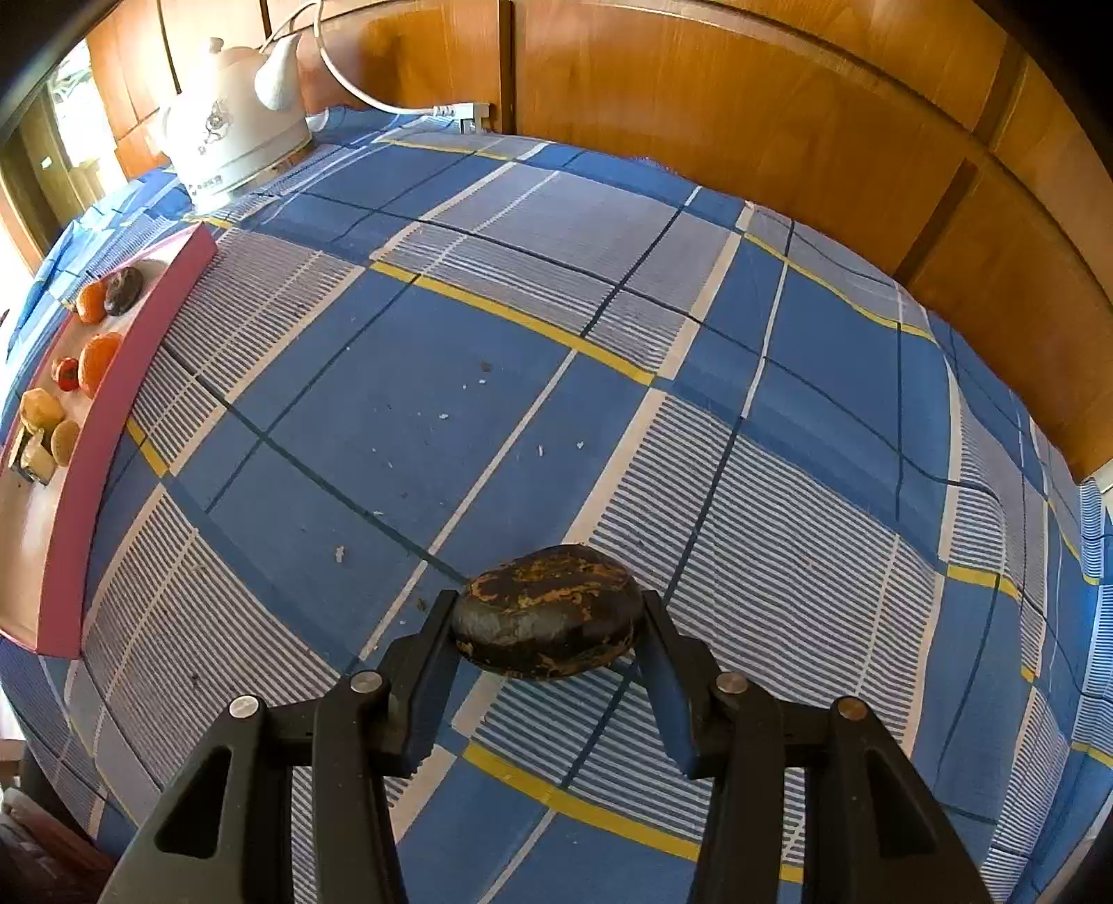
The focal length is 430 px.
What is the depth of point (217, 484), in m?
0.14
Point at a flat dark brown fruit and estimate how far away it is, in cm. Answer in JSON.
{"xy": [550, 623], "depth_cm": 9.6}
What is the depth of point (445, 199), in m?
0.23
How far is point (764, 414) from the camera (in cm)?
17.0
